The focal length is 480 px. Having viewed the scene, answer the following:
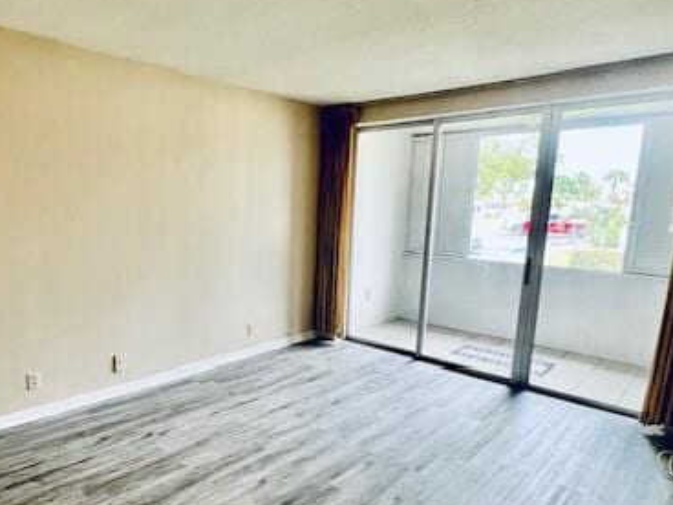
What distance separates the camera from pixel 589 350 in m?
5.13

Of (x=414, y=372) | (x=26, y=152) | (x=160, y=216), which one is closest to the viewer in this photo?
(x=26, y=152)

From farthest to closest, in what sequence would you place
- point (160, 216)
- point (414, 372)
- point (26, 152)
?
point (414, 372) > point (160, 216) > point (26, 152)

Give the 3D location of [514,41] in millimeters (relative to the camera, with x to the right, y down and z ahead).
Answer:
(1044, -1260, 3240)

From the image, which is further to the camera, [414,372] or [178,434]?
[414,372]

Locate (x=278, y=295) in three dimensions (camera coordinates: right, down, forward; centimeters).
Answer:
(-64, 47, 505)

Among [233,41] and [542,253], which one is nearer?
[233,41]

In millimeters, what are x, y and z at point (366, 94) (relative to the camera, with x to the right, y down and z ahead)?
(234, -1444, 4720)

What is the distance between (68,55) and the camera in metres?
3.14

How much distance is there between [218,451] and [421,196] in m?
4.42

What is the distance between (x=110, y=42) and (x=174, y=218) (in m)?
1.35

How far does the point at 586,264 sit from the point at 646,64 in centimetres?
197

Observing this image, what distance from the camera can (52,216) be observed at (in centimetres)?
309

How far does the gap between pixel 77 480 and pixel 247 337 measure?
2.42 m

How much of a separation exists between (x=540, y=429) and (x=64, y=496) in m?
3.06

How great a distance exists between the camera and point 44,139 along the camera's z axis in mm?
3024

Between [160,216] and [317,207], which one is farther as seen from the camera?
[317,207]

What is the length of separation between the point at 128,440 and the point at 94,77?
97.8 inches

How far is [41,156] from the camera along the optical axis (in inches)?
119

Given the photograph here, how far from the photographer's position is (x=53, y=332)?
3117 millimetres

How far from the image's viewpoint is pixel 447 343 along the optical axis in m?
5.47

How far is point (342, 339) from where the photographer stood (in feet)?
17.7

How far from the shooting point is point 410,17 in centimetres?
282
